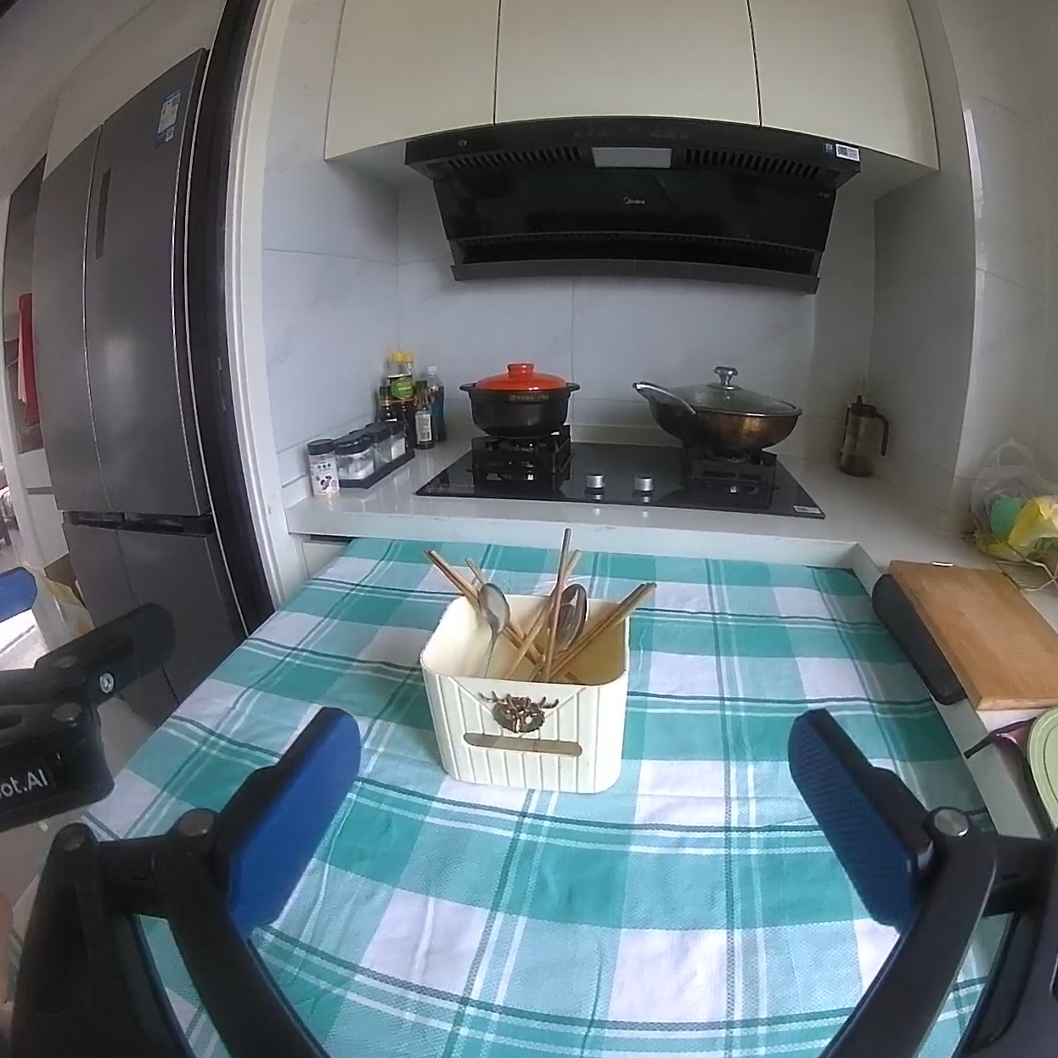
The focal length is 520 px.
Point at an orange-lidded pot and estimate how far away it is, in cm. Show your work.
Pixel: (520, 397)
Edges: (470, 402), (569, 398)
Span in the image = √((569 − 470)² + (402 − 398)²) = 99 px
True span ≈ 20.7 cm
Distance = focal length × true span / span in the image = 520 × 20.7 / 99 = 108.7 cm
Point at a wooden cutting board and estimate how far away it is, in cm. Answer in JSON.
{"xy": [997, 638], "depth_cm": 46.6}
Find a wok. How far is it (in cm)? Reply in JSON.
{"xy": [716, 415], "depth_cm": 89.8}
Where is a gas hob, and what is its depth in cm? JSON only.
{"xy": [624, 477], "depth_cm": 104.4}
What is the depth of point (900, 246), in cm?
88.0
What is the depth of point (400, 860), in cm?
35.1
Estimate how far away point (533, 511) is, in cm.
88.6
